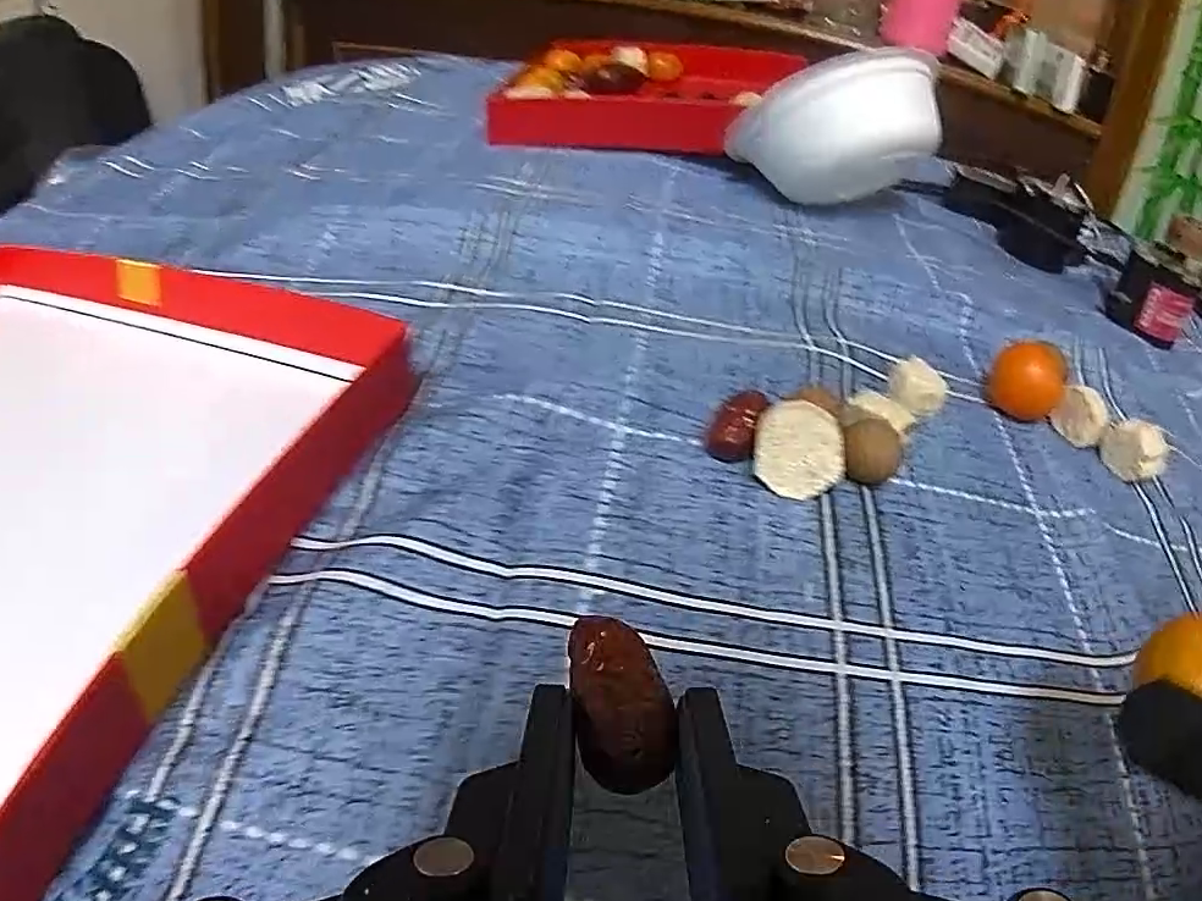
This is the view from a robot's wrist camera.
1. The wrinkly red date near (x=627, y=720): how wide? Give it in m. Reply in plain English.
0.015 meters or so.
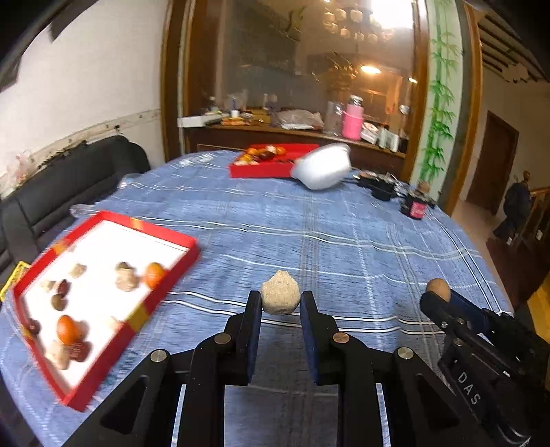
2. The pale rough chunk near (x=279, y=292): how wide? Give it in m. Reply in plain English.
0.022 meters or so.
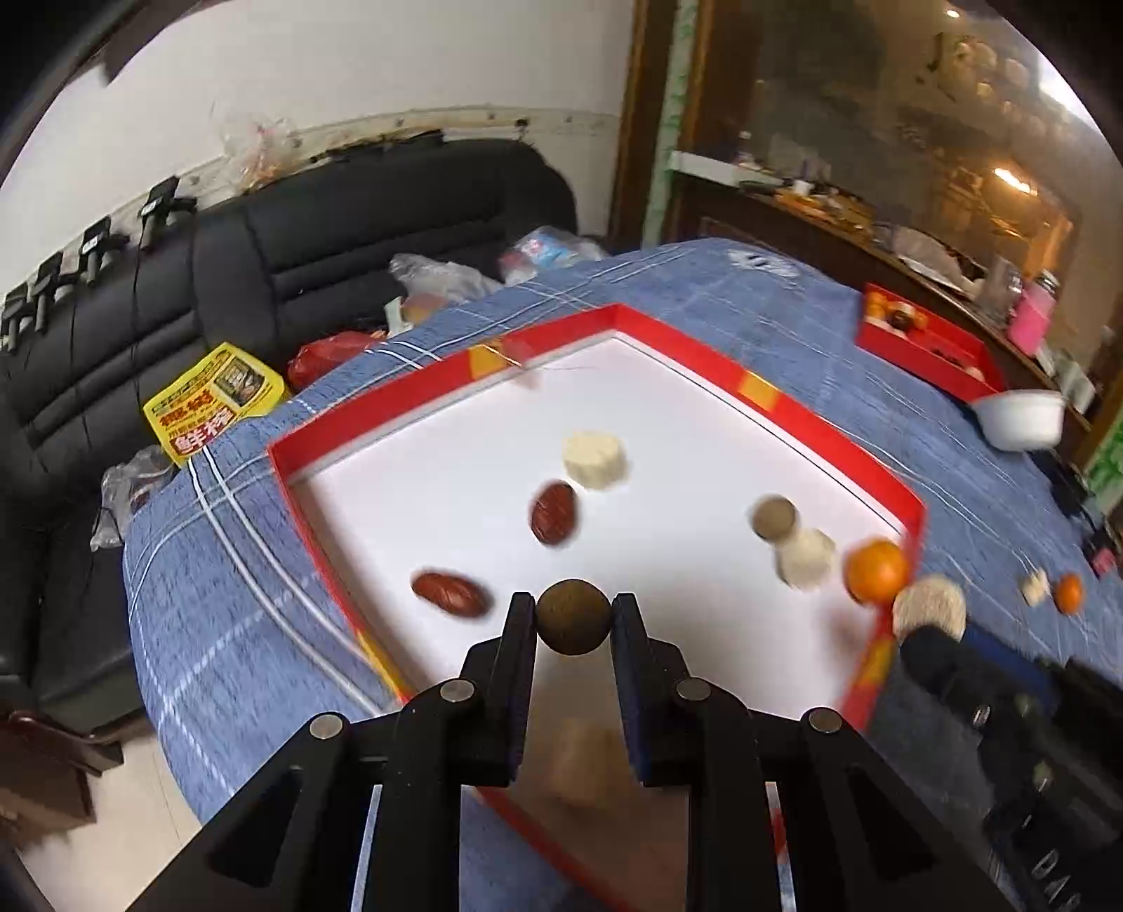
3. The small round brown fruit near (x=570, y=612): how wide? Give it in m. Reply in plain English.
0.020 meters or so.
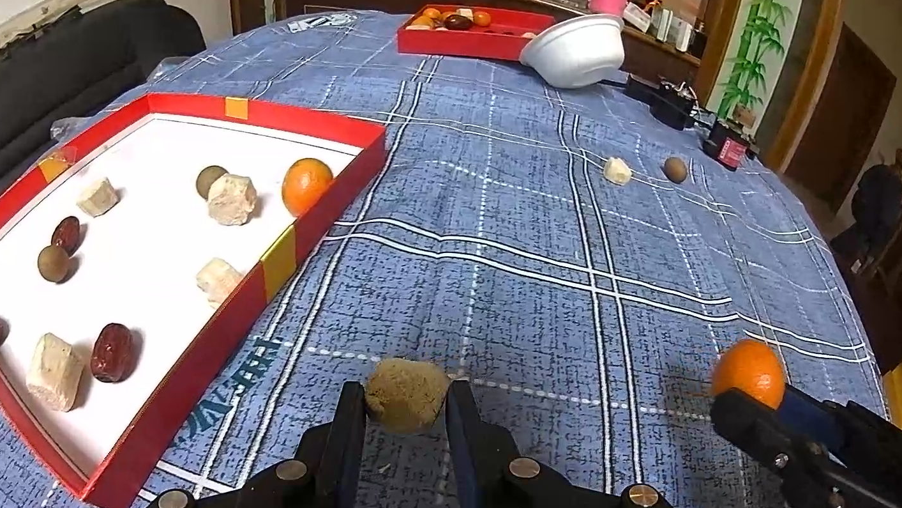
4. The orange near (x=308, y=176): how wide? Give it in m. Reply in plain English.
0.030 meters or so.
